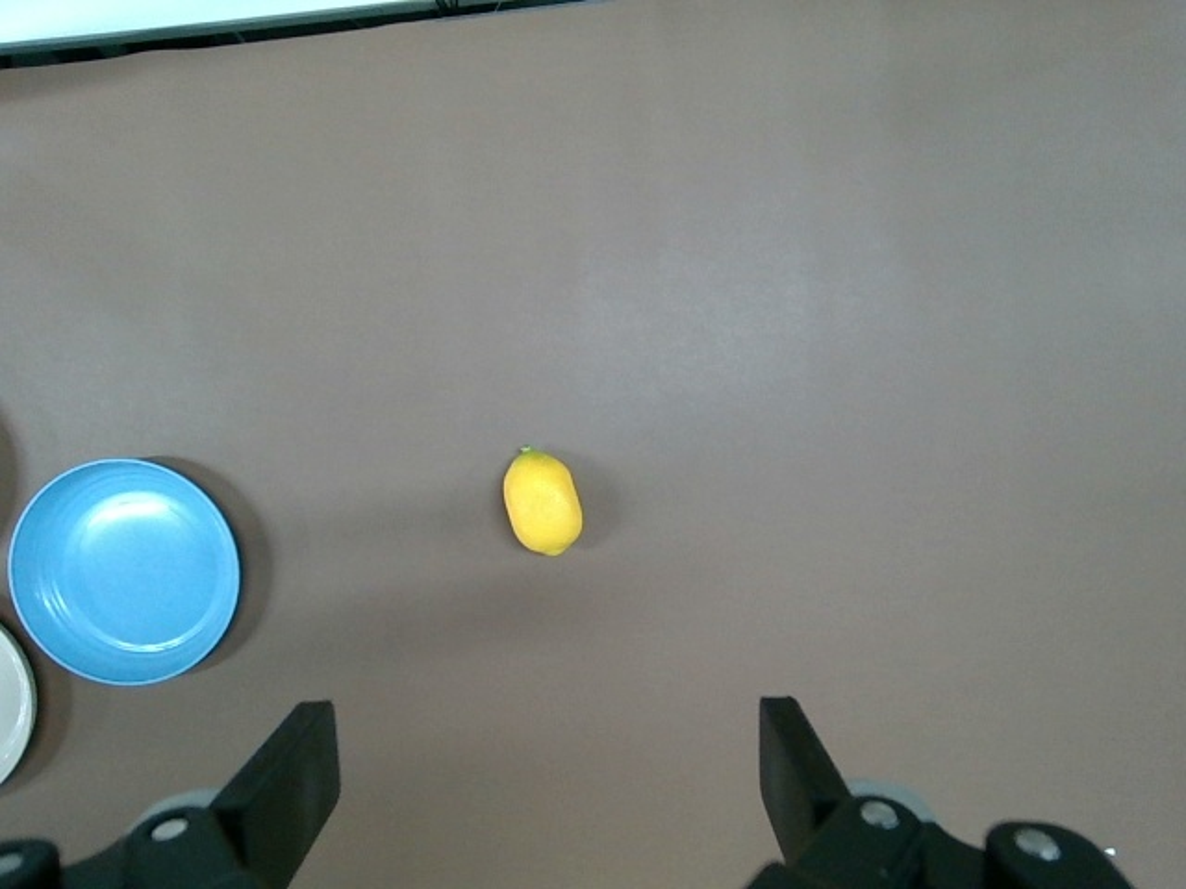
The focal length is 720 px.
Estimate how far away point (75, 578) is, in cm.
61.9
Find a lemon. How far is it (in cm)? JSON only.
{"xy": [542, 502], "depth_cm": 57.3}
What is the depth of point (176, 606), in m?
0.62
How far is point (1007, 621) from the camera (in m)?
0.63
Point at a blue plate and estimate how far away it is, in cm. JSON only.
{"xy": [125, 571], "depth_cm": 62.2}
